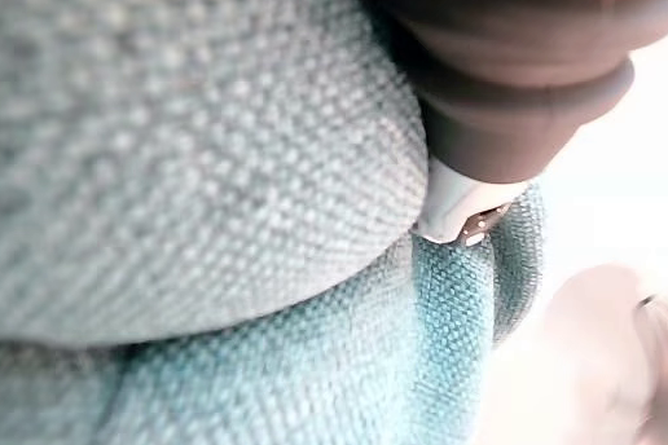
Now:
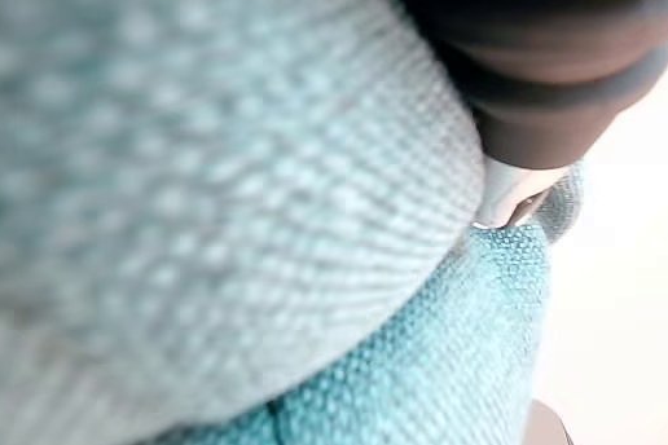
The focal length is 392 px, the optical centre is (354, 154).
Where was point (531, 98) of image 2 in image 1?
on the gripper
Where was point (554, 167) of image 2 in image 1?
on the gripper
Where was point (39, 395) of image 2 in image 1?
out of view
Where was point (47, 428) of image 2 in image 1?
out of view
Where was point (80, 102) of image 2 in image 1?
out of view
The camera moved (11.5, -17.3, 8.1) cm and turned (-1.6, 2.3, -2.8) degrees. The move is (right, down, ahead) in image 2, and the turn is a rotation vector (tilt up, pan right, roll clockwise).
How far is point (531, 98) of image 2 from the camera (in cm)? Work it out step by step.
Same point in image 1: it moves with the camera, so can't triangulate
Estimated depth ≈ 6.5 cm
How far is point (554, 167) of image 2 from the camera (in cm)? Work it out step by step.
Same point in image 1: it moves with the camera, so can't triangulate
Estimated depth ≈ 8.0 cm
